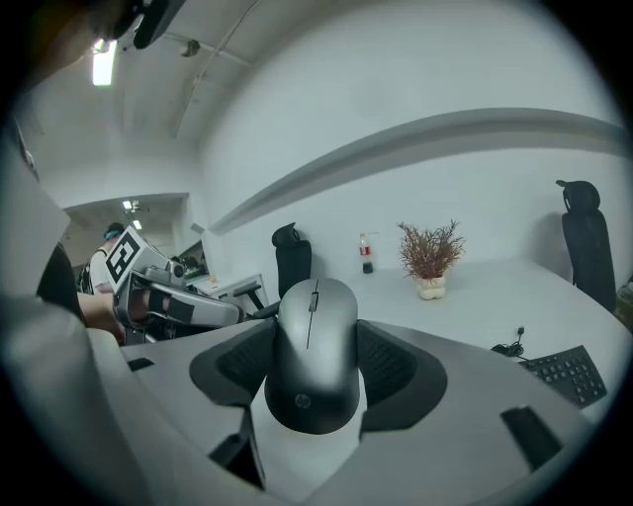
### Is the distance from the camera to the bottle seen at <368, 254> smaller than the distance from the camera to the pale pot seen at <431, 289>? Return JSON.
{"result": false}

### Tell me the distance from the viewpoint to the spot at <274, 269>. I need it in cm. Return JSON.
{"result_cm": 146.1}

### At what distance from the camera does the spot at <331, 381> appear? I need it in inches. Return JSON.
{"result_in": 2.9}

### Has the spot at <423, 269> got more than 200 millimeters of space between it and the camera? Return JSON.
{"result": true}

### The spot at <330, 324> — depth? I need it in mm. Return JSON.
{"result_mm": 91}

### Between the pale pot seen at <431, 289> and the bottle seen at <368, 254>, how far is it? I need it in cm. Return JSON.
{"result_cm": 44.3}

